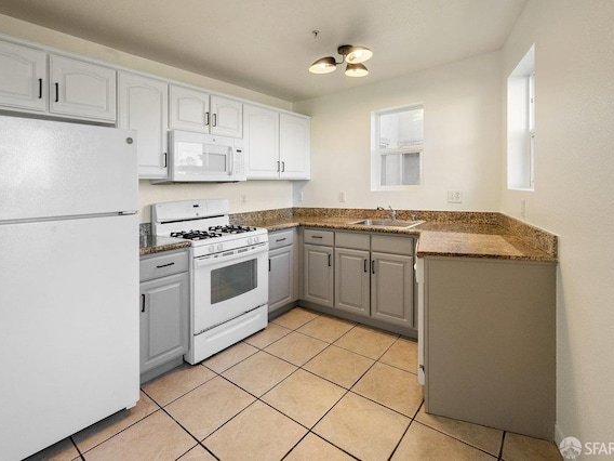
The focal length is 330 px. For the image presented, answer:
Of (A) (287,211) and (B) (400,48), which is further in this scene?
(A) (287,211)

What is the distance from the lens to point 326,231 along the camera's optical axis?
3.19 m

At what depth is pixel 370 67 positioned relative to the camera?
301 cm

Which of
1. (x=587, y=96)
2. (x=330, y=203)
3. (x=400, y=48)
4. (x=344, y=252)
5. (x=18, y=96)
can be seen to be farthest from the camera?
(x=330, y=203)

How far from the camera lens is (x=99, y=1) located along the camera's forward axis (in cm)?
191

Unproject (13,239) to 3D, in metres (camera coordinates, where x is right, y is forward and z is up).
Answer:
(-1.27, 1.41, -0.04)

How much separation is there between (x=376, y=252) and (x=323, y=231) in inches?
23.4

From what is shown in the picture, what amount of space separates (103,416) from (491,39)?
3.58 meters

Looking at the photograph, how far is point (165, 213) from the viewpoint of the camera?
2736 millimetres

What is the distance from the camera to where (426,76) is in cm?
311

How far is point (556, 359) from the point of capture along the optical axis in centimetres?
158

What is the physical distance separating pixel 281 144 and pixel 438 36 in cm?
177

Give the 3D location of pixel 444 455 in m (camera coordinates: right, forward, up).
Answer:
(0.64, 1.53, -1.05)

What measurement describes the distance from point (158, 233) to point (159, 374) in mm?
1093

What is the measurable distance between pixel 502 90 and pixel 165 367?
3.36m

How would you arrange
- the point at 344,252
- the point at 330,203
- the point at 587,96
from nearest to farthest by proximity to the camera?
the point at 587,96
the point at 344,252
the point at 330,203

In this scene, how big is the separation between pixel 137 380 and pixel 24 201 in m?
1.10

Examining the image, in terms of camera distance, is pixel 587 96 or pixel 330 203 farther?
pixel 330 203

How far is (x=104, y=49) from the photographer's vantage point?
248cm

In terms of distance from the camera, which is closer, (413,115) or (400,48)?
(400,48)

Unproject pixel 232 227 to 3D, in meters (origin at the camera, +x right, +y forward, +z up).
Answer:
(-0.68, 2.99, 0.02)

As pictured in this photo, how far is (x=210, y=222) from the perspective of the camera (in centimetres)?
311

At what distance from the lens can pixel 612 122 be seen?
3.52ft
